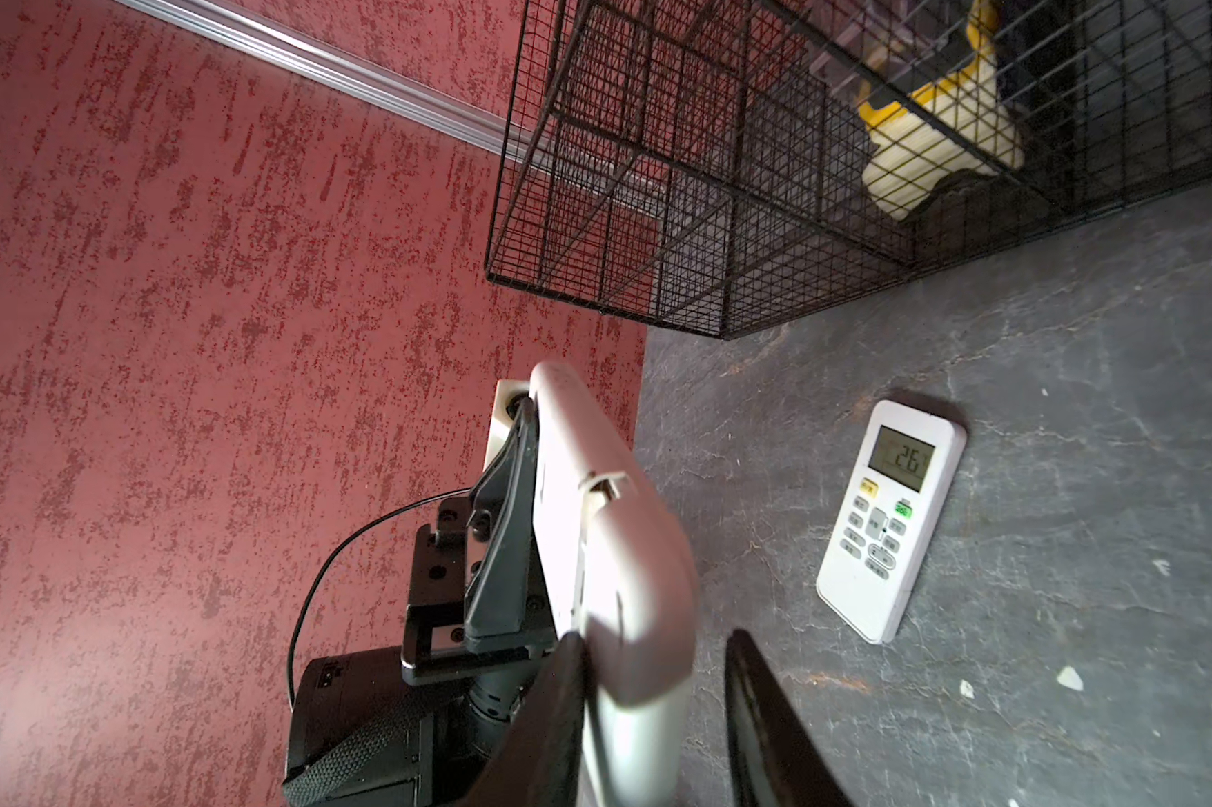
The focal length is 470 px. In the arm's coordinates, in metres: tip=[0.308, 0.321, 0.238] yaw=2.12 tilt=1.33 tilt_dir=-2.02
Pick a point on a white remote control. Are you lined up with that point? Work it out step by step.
White remote control: at (914, 444)
Where the gripper would land if lowered straight down: (1173, 648)
Error right in the image ~ -0.068 m
Error up in the image ~ 0.100 m
Image right, in the arm's axes = (cos(yaw), sin(yaw)) = (cos(2.12), sin(2.12)) = (-0.522, 0.853)
Image up, in the arm's axes = (-sin(yaw), cos(yaw)) = (-0.853, -0.522)
Move = error right * image right + error up * image up = -0.068 * (-0.522, 0.853) + 0.100 * (-0.853, -0.522) = (-0.050, -0.110) m
Target = tip + move = (0.308, 0.321) + (-0.050, -0.110) = (0.258, 0.211) m
Distance to move = sqrt((-0.050)**2 + (-0.110)**2) = 0.121 m
Lined up (within 0.02 m)? 0.121 >= 0.02, so no
